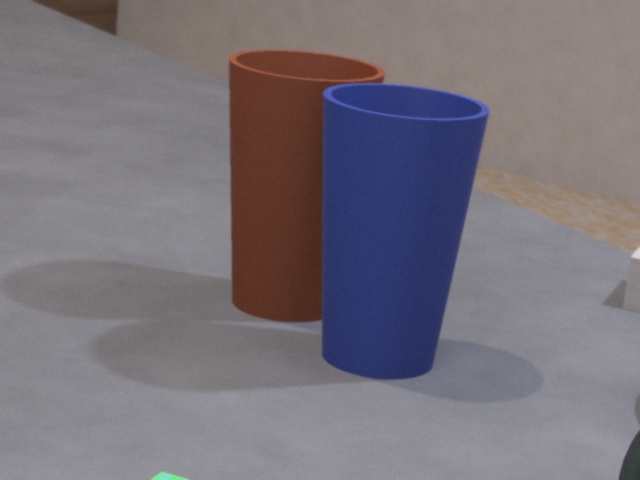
[INFO] closest between the point at <188, 37> and the point at <385, 294>: the point at <385, 294>
[INFO] the cup seen at <393, 221> depth from viewpoint: 627 mm
[INFO] range to the point at <429, 347>: 657 mm
[INFO] the point at <465, 295> depth value: 767 mm
[INFO] depth of the point at <317, 95>: 669 mm
[INFO] distance the cup seen at <393, 221> to the point at <429, 347>: 61 mm
[INFO] the point at <350, 354> distance to camera: 652 mm
